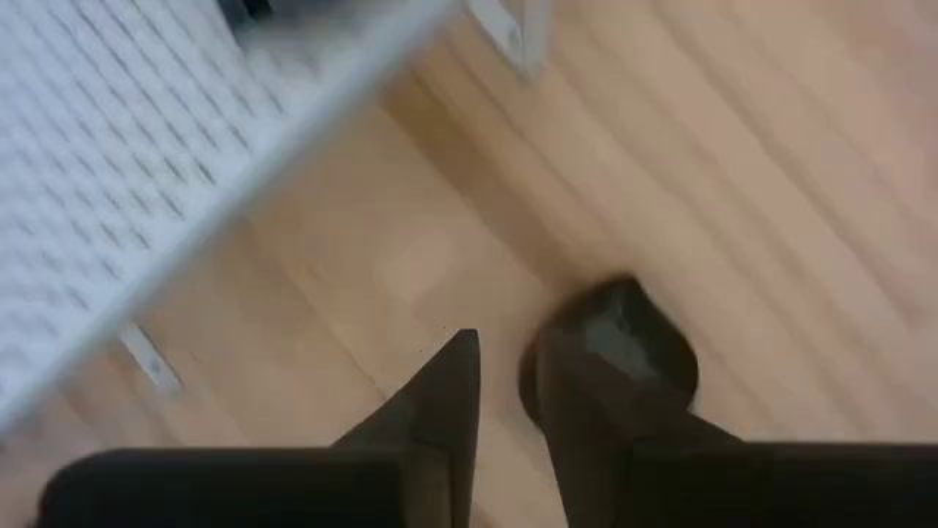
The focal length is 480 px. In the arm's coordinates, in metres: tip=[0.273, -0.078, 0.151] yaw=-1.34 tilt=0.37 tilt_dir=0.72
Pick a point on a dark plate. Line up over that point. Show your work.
Dark plate: pixel (630, 349)
Where the gripper would land: (537, 287)
Offset right in the picture ≈ 0.048 m
Offset up in the picture ≈ -0.030 m
Picture right, in the arm's axes = (cos(yaw), sin(yaw)) = (cos(-1.34), sin(-1.34)) = (0.229, -0.973)
Picture up, in the arm's axes = (-sin(yaw), cos(yaw)) = (0.973, 0.229)
Move = offset right · picture right + offset up · picture up = 0.048 · (0.229, -0.973) + (-0.030) · (0.973, 0.229) = (-0.018, -0.054) m
Goal = tip + move = (0.273, -0.078) + (-0.018, -0.054) = (0.255, -0.132) m
Length of the move = √((-0.018)² + (-0.054)²) = 0.057 m
Already lined up (within 0.02 m)? 0.057 ≥ 0.02, so no
